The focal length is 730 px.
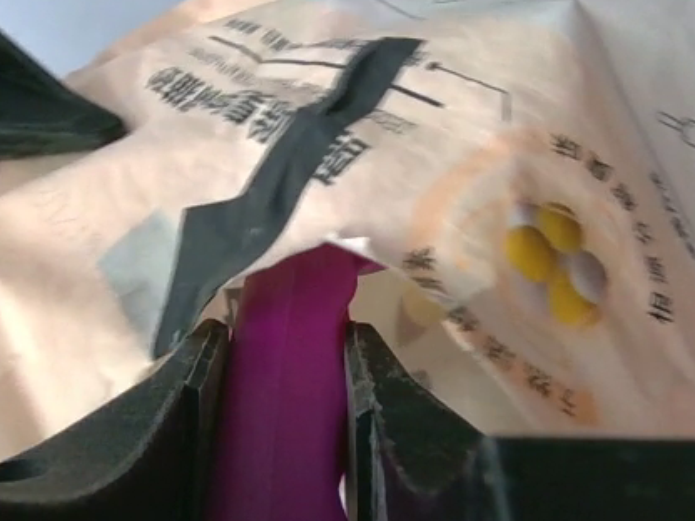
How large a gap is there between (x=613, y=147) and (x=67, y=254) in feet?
0.366

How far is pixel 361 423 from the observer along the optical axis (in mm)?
95

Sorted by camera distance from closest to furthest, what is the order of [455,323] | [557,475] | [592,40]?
[557,475] < [455,323] < [592,40]

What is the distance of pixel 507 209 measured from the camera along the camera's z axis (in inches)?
4.66

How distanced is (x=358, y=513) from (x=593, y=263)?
0.193ft

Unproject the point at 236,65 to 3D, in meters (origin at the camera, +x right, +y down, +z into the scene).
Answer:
(-0.029, -0.051, 0.188)

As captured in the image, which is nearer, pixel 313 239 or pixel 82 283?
pixel 313 239

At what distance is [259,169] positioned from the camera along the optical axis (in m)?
0.148

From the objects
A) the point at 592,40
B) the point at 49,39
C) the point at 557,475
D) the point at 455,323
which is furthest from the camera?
the point at 49,39

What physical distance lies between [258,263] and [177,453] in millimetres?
49

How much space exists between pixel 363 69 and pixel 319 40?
0.101 ft

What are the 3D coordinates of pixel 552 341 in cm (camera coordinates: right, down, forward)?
(3.2, 1.3, 11.3)

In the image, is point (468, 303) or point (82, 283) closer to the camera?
point (468, 303)

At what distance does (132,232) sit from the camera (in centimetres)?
15.3

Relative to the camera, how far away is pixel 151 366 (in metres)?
0.131

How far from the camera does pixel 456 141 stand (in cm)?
13.0

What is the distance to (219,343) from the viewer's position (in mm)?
127

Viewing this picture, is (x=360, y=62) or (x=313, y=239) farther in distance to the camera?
(x=360, y=62)

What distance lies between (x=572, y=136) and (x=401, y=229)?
3.6cm

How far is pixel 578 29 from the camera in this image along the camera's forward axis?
14.2cm

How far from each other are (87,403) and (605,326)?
91 mm

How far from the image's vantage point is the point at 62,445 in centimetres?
8.3

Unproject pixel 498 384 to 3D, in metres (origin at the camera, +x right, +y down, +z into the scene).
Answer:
(0.022, 0.018, 0.109)
